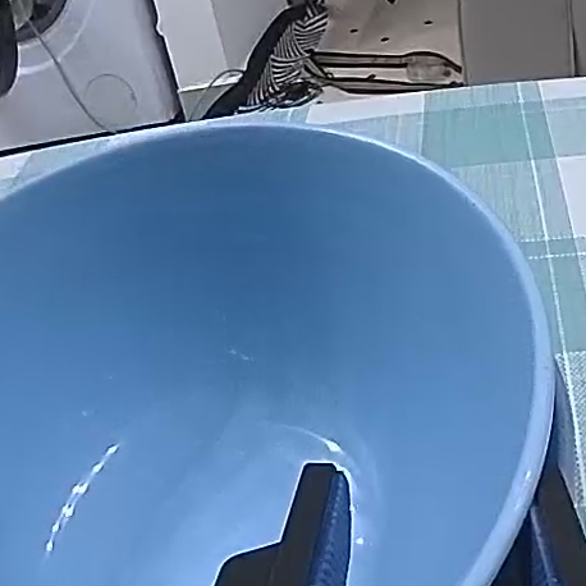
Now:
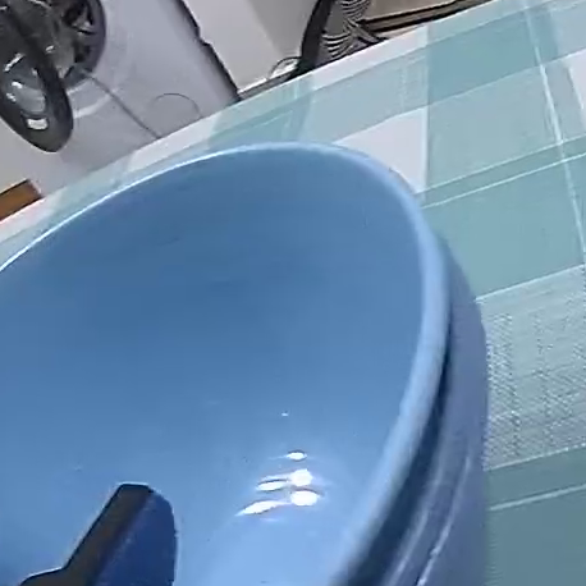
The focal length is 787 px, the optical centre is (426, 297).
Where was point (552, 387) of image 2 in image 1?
hidden
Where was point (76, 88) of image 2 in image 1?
[25, 45]
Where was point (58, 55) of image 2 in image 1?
[17, 8]
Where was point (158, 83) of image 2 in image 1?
[103, 62]
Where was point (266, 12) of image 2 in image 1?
[225, 19]
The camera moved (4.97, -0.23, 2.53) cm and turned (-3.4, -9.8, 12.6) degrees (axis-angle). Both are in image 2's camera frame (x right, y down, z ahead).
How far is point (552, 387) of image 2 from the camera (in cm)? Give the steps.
Same point in image 1: hidden, so can't triangulate
Depth ≈ 22.9 cm
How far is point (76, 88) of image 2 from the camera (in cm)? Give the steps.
Same point in image 1: (25, 45)
Lens distortion: too large to triangulate
Depth ≈ 158.4 cm
